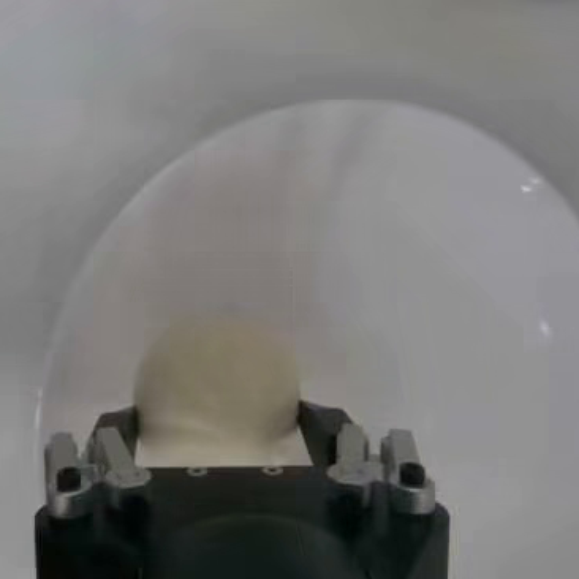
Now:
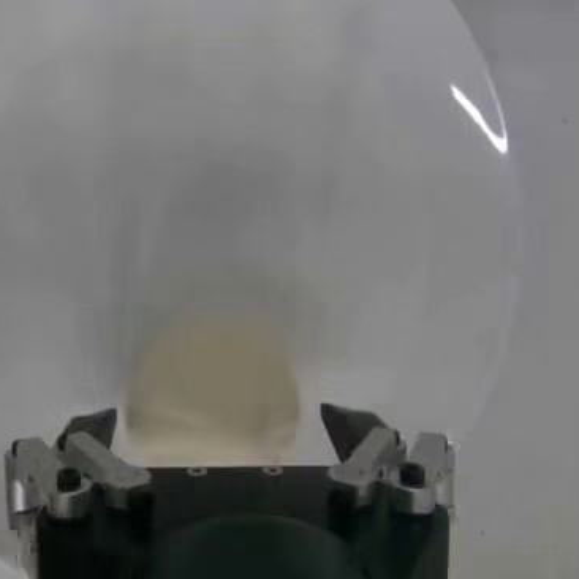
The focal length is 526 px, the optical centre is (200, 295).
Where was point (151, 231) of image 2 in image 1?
hidden
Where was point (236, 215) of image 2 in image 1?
[364, 383]
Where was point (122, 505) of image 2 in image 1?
on the gripper
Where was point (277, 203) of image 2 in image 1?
[401, 374]
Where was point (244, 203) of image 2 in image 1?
[372, 373]
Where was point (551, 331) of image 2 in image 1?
out of view
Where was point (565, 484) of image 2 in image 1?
out of view
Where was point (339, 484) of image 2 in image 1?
on the gripper
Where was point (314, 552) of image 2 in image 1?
on the gripper
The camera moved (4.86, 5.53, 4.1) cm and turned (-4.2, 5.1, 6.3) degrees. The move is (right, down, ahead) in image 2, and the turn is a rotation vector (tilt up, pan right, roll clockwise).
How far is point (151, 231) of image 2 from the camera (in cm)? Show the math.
Match in image 1: hidden, so can't triangulate
Estimated depth ≈ 23.7 cm
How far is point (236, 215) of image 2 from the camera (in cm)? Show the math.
Match in image 1: (364, 383)
Lens distortion: small
With the camera's turn undone = (364, 383) rotated by (4.2, -5.1, -6.3) degrees = (319, 327)
Shift in y = 327 - 215 = 112 px
Pixels from centre = 327 - 295 = 32 px
Depth = (focal length × move down - pixels from centre × move ahead) / shift = (526 × 5.53 - 32 × 4.1) / 112 = (2908.78 - 131.2) / 112 = 2777.58 / 112 = 24.8 cm
